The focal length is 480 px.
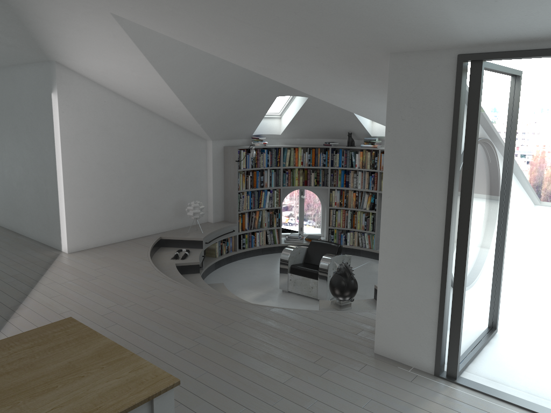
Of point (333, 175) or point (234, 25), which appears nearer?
point (234, 25)

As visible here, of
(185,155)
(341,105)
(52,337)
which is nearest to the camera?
(52,337)

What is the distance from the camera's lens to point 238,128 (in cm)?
828

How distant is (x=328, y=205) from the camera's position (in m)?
9.07

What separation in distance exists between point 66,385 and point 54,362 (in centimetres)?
24

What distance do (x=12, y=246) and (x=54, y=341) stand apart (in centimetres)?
522

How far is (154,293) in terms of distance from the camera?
207 inches

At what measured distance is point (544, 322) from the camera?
4.64 m

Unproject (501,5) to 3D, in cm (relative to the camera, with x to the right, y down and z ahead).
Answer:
(130, -107, 274)

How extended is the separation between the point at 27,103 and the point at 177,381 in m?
6.09

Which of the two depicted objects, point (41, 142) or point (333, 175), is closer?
point (41, 142)

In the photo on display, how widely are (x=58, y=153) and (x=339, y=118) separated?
4.61 meters

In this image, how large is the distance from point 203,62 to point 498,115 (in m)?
15.0

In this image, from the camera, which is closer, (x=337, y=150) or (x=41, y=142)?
(x=41, y=142)

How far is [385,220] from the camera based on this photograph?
150 inches

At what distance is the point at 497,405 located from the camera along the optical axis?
3.32 metres

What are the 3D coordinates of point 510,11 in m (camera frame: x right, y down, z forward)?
(1.36, -1.05, 2.76)

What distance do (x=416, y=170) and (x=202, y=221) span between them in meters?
5.52

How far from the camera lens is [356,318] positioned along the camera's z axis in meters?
4.70

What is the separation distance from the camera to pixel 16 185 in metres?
7.54

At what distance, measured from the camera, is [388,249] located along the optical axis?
3.83 m

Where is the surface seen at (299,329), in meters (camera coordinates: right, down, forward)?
(0.23, 1.28, 4.44)

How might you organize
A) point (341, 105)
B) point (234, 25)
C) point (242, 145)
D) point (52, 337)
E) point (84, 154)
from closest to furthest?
point (52, 337)
point (234, 25)
point (341, 105)
point (84, 154)
point (242, 145)
